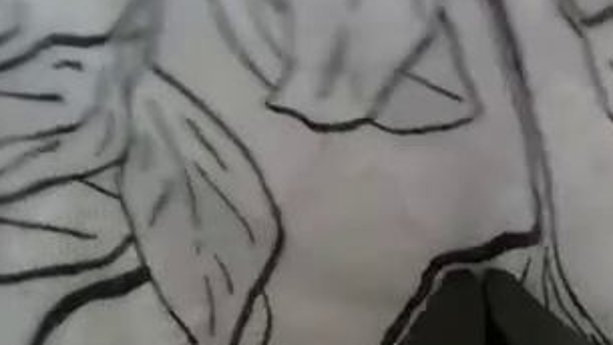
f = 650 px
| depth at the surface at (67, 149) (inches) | 4.3 |
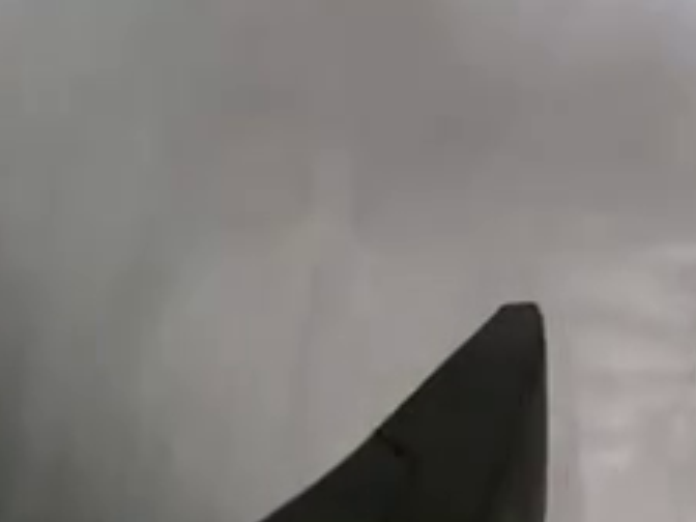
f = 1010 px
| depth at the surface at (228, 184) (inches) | 5.1 |
